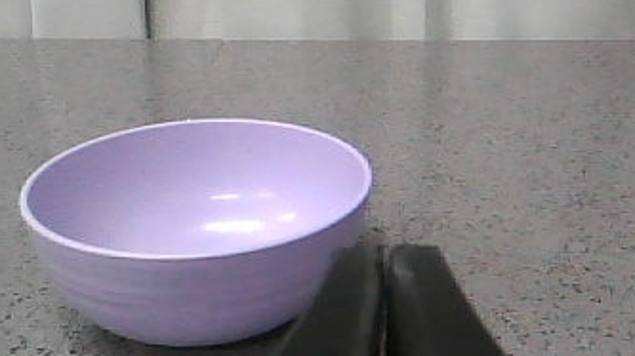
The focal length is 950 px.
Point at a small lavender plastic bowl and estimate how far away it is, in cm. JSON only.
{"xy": [187, 233], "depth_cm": 41.4}
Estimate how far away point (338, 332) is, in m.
0.093
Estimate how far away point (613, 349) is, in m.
0.367
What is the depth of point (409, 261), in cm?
11.0
